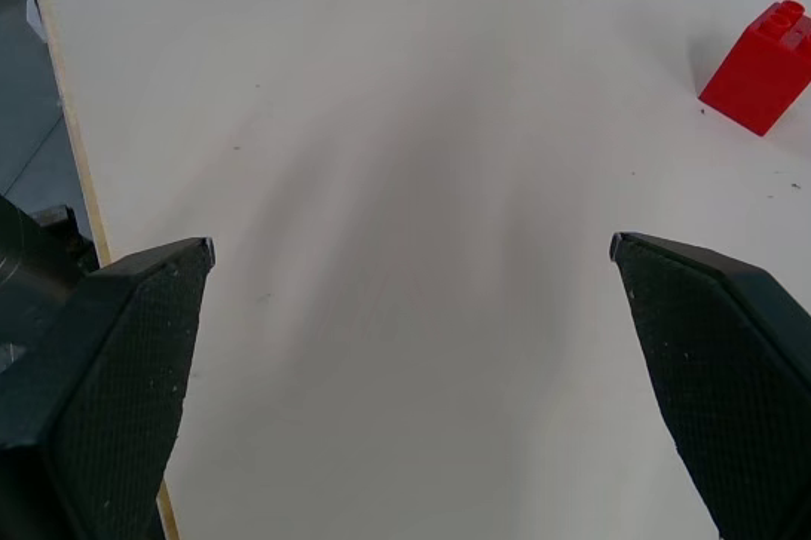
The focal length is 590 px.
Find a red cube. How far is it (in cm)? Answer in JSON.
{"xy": [771, 64], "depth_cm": 22.4}
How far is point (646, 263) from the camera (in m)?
0.092
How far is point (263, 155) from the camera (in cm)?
21.3
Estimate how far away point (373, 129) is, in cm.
22.5
